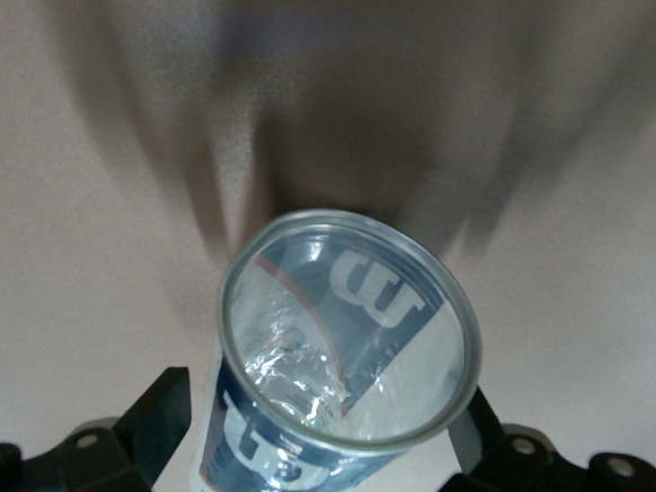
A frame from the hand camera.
The gap from the gripper tips to the toppled can is around 2.2 cm.
